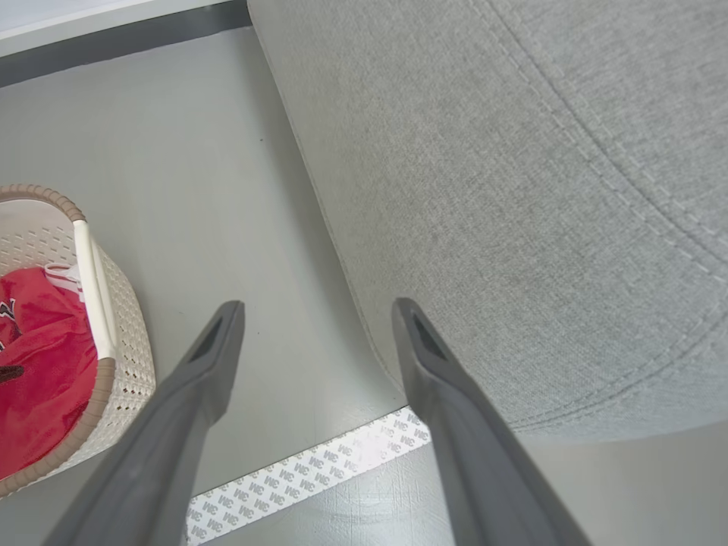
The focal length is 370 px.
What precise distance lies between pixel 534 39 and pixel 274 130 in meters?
0.398

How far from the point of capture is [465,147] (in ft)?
0.475

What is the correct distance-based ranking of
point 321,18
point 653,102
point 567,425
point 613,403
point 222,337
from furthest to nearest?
point 321,18 → point 567,425 → point 613,403 → point 653,102 → point 222,337

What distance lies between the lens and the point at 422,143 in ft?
0.526

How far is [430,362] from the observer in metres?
0.085

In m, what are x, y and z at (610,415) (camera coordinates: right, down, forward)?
(0.098, 0.057, 0.155)

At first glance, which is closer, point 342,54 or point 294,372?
point 342,54

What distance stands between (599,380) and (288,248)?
333mm

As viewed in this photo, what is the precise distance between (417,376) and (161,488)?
5.4cm

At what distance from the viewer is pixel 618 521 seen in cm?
34.7

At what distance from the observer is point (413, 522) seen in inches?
13.59

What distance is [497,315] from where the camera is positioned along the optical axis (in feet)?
0.513

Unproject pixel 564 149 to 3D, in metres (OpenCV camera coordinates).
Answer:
(0.063, -0.039, 0.123)

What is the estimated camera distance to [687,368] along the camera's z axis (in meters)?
0.126

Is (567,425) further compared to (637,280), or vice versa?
(567,425)

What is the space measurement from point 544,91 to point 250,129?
422mm

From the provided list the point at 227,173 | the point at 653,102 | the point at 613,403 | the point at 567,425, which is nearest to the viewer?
the point at 653,102

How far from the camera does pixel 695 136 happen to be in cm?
10.8

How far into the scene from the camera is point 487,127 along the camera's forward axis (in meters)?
0.138

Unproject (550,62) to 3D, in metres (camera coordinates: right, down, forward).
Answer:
(0.060, -0.068, 0.123)

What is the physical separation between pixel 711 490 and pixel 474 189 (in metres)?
0.418

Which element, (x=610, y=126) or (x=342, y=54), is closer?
(x=610, y=126)

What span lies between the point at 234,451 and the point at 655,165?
1.258ft
